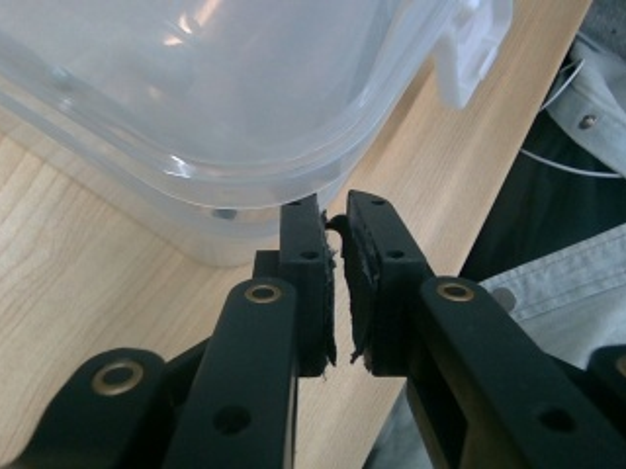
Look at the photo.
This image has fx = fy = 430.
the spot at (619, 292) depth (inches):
8.6
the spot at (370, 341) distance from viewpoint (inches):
3.4
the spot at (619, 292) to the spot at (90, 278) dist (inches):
10.3
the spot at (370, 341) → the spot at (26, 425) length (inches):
7.0
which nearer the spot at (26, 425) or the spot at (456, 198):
spot at (26, 425)
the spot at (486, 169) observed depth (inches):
10.3
